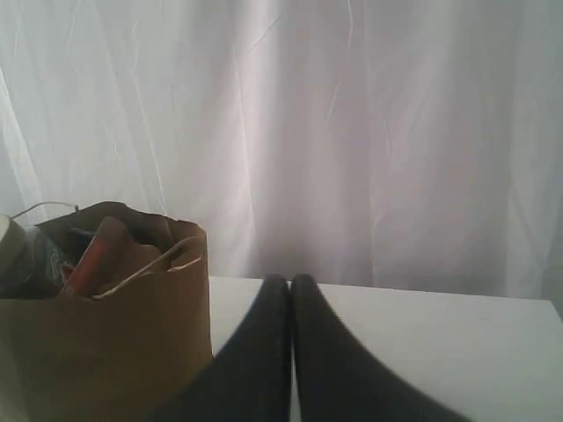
(1) what depth is the surface at (560, 357) at
Solution: 629 mm
(2) For my depth test, please say which of the surface at (60, 402) and the surface at (412, 165) is the farther object.
Solution: the surface at (412, 165)
(3) Which lies at the greater depth: the surface at (448, 183) or the surface at (208, 371)?
Solution: the surface at (448, 183)
(4) From this vantage point, how far off is the surface at (224, 157)?
Solution: 892 mm
(5) Based on this photo, what's the distance between the surface at (224, 157) and the surface at (448, 183)?
Solution: 436 mm
(6) Need depth of the surface at (148, 183) from the camera.
Solution: 966 mm
